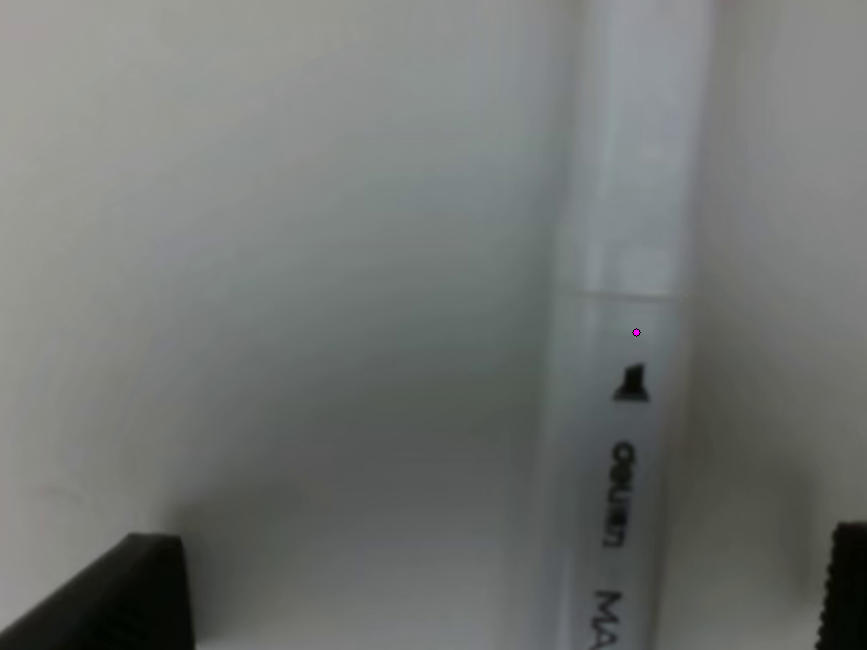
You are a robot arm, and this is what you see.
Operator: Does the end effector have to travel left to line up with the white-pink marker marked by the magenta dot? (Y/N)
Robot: N.
